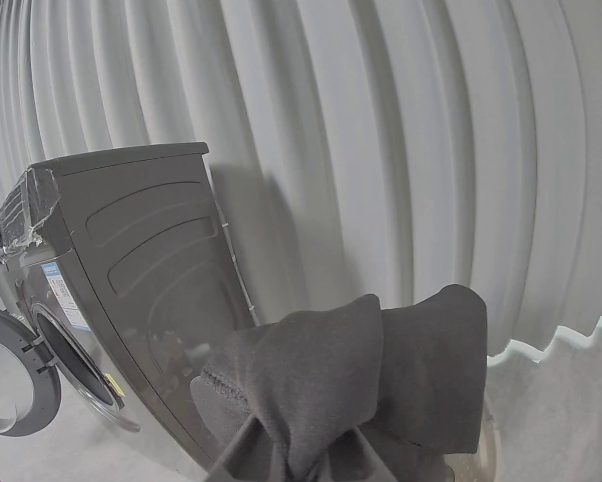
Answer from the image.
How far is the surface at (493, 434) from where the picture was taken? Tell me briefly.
The camera depth at the surface at (493, 434) is 0.466 m.
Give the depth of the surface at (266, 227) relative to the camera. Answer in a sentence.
The distance from the camera to the surface at (266, 227) is 0.782 m.
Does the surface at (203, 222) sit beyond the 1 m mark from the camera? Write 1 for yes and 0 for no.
0
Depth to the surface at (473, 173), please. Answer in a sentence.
Relative to the camera, the surface at (473, 173) sits at a depth of 0.587 m.
